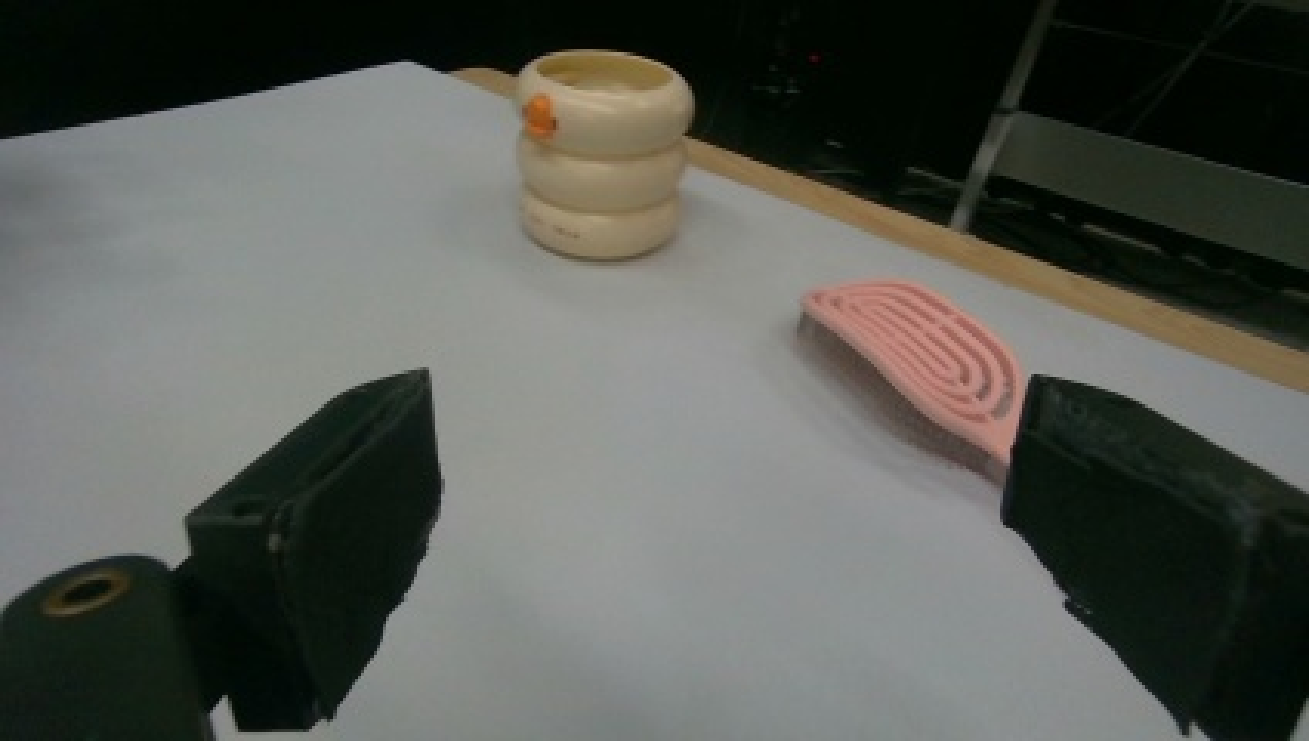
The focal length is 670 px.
Seen from the camera, the brush lies at a depth of 30.2 centimetres.
The cup measures 9.8 centimetres across.
The estimated distance from the brush located at (x=927, y=362) to the cup located at (x=606, y=155) is 19.7 centimetres.
The distance between the lens and the cup is 36.4 centimetres.
